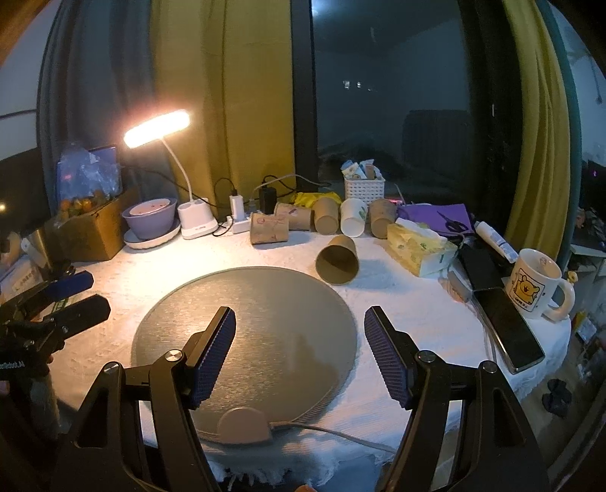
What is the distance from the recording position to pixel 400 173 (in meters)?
0.751

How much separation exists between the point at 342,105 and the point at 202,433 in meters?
0.785

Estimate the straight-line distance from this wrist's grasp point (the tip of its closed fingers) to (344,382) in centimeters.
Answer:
14.7

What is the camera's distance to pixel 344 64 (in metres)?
0.538

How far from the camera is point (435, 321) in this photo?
276mm

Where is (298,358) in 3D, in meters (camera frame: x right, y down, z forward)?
(0.000, 0.128, 0.249)

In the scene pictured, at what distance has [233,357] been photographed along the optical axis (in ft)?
0.820

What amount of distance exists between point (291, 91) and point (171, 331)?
572mm

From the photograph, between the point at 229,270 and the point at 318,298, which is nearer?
the point at 318,298

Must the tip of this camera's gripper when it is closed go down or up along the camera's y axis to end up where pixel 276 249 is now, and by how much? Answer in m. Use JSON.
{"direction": "up", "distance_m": 0.034}

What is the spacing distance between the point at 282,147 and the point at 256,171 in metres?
0.097

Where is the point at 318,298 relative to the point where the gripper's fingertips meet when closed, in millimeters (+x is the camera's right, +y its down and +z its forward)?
(28, 39, 215)

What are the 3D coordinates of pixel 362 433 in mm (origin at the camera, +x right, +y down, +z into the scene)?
(60, 176, 163)

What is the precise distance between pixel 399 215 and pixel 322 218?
19.4 centimetres

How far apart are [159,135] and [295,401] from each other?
529 millimetres

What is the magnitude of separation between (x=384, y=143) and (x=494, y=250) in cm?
50.3

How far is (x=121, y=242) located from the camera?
1.678 ft

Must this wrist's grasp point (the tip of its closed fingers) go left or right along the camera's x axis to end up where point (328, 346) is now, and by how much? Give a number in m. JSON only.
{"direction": "right", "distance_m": 0.035}

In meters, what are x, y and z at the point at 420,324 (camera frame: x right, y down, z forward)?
(0.167, 0.105, 0.278)

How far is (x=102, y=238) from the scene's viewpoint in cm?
42.4

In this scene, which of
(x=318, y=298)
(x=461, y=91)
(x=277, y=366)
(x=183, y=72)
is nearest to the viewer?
(x=277, y=366)

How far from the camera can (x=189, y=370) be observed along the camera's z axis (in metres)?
0.068

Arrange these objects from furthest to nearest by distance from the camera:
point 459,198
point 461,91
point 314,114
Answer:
point 459,198, point 461,91, point 314,114

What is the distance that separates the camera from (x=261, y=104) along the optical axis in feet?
1.632

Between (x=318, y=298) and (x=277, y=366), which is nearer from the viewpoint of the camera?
(x=277, y=366)

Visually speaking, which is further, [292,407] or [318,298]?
[318,298]

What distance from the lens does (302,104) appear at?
0.569m
